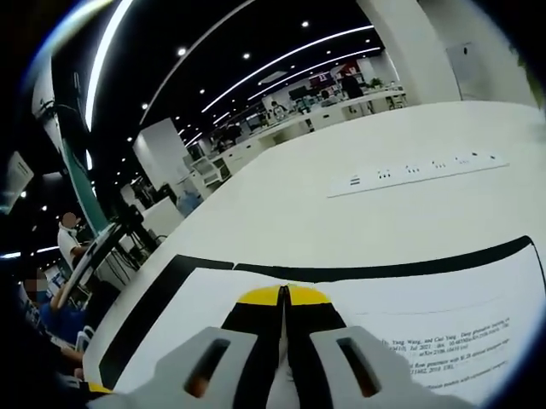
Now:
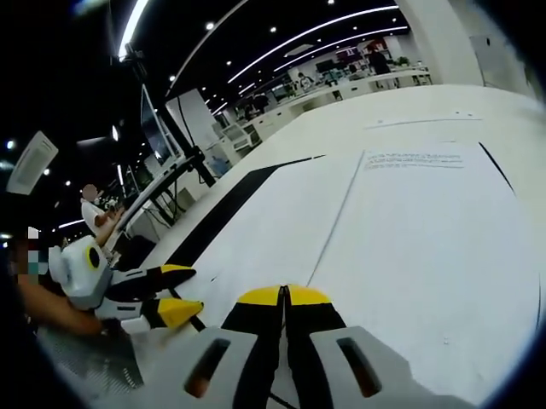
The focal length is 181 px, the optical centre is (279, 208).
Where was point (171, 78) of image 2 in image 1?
[144, 106]
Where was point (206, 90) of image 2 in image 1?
[179, 120]
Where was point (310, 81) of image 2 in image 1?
[283, 109]
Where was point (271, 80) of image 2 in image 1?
[246, 109]
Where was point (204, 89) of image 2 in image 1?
[178, 118]
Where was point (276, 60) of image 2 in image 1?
[250, 88]
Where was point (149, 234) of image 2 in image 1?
[114, 281]
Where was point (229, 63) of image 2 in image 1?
[202, 91]
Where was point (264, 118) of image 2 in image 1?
[233, 151]
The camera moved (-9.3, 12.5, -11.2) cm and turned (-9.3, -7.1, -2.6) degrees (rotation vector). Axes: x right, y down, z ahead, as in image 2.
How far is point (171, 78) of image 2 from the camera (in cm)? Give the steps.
In image 1: (144, 106)
Lens distortion: too large to triangulate
Depth: about 257.2 cm
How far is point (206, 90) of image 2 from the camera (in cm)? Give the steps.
In image 1: (179, 120)
Lens distortion: too large to triangulate
Depth: about 439.4 cm
